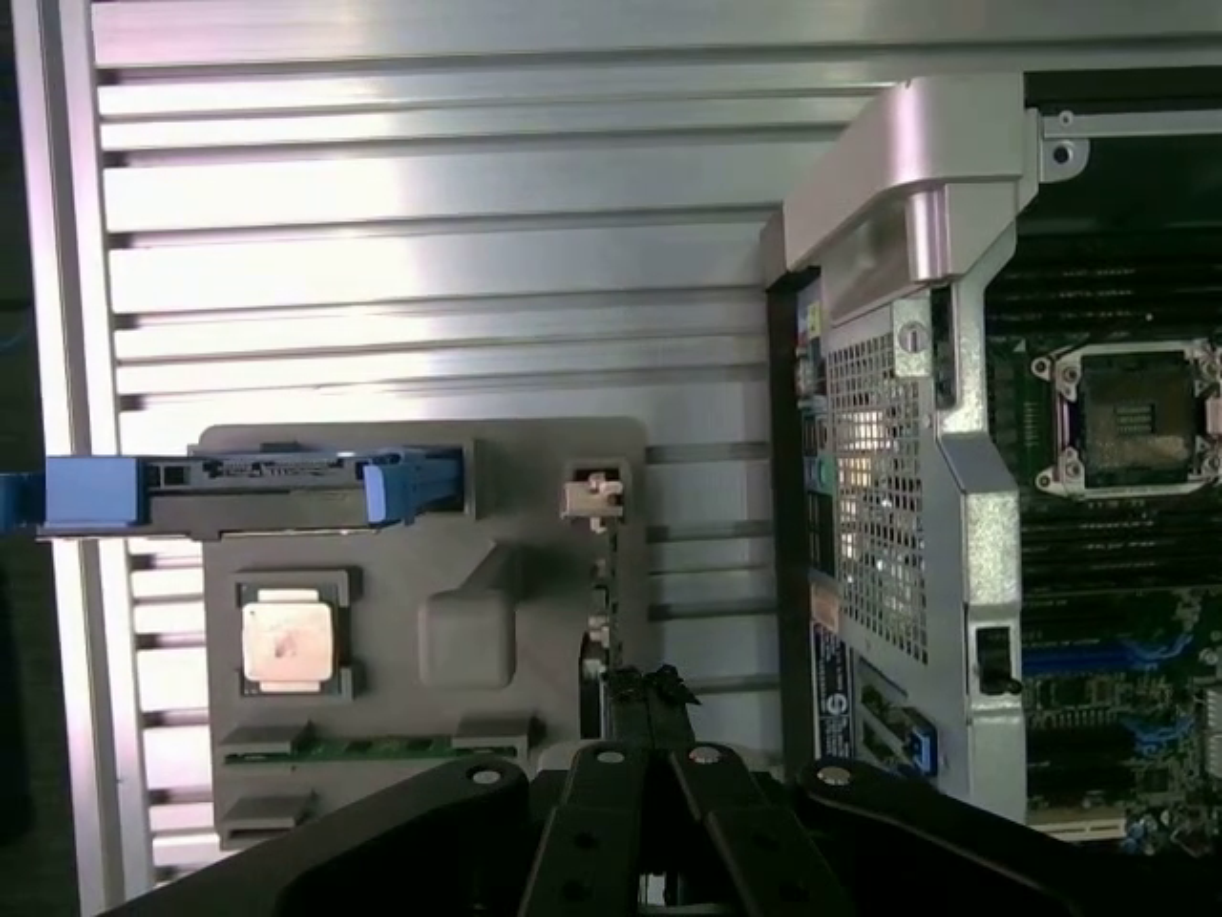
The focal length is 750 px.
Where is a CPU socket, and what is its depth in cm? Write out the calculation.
Pixel: (1135, 405)
Edges: (1125, 344), (1131, 495)
Span in the image = sqrt((1131 - 1125)^2 + (495 - 344)^2) = 151 px
Real span ≈ 7.4 cm
Distance from the camera = focal length * real span / span in the image = 750 * 7.4 / 151 = 36.8 cm
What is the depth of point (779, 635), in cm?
36.5
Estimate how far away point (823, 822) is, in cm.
9.8
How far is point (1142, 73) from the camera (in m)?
0.210
